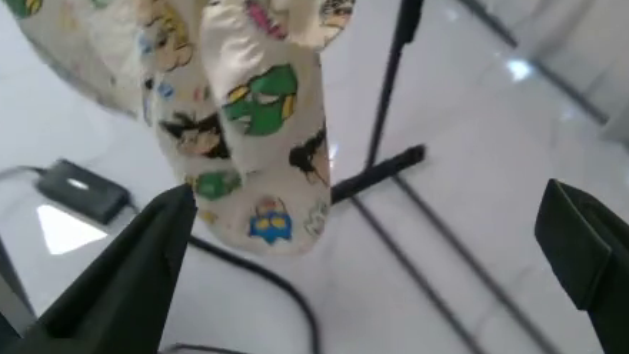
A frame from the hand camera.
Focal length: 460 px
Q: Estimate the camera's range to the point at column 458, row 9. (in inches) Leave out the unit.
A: 69.4
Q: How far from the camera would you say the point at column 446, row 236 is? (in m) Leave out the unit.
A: 1.167
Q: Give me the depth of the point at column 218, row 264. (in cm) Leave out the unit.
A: 108.7
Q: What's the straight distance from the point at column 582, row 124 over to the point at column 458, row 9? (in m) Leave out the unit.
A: 0.644
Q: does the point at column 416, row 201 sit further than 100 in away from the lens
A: No.
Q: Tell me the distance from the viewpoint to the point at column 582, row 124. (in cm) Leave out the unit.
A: 143.6
